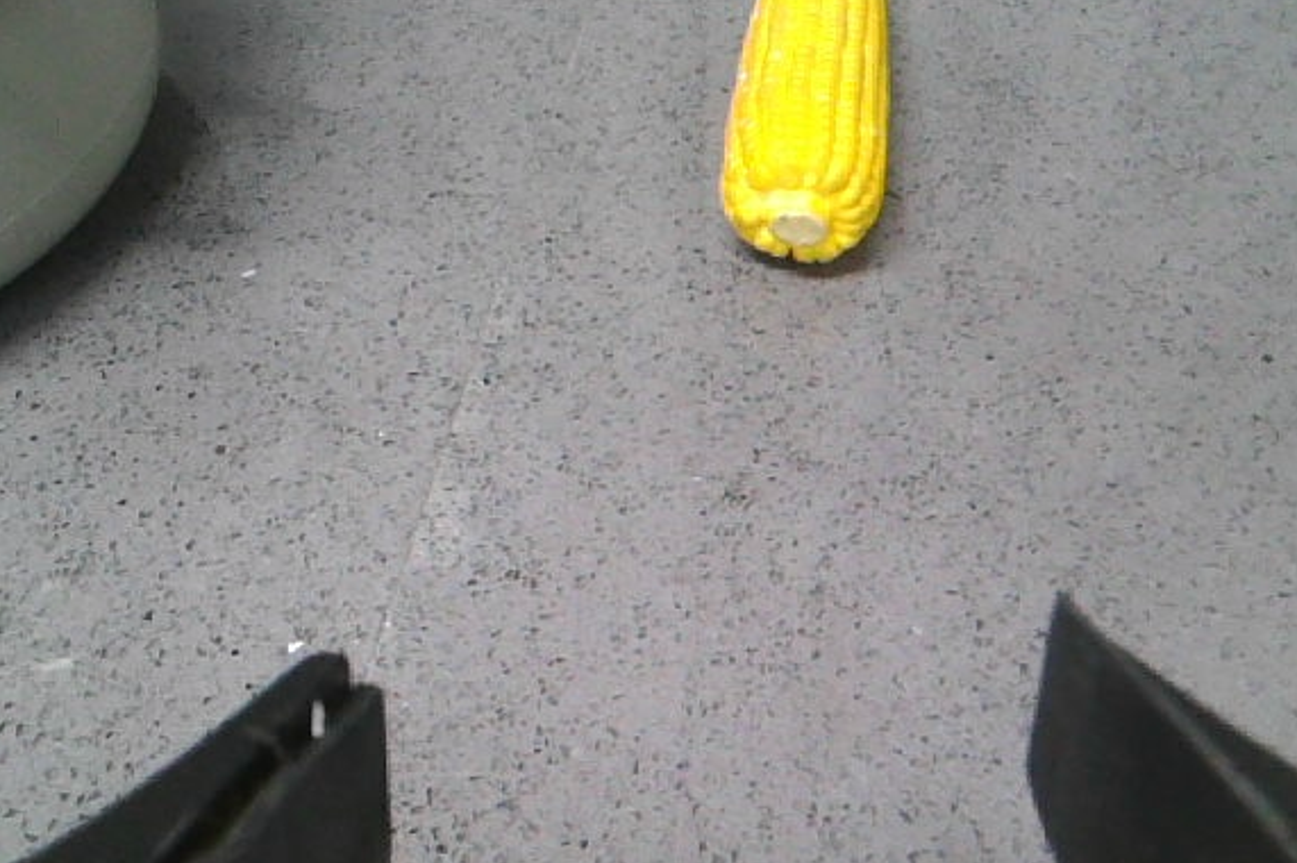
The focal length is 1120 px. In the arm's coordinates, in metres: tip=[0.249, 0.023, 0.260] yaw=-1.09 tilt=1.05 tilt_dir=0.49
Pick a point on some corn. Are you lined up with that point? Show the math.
Corn: pixel (807, 132)
Spot straight below the gripper: below the picture
Offset right in the picture ≈ 0.034 m
Offset up in the picture ≈ 0.233 m
Picture right, in the arm's axes = (cos(yaw), sin(yaw)) = (cos(-1.09), sin(-1.09)) = (0.462, -0.887)
Picture up, in the arm's axes = (-sin(yaw), cos(yaw)) = (0.887, 0.462)
Move = offset right × picture right + offset up × picture up = 0.034 × (0.462, -0.887) + 0.233 × (0.887, 0.462) = (0.222, 0.077) m
New position = tip + move = (0.249, 0.023) + (0.222, 0.077) = (0.471, 0.100) m
Length of the move = √(0.222² + 0.077²) = 0.235 m
Lined up (within 0.02 m)? 0.235 ≥ 0.02, so no
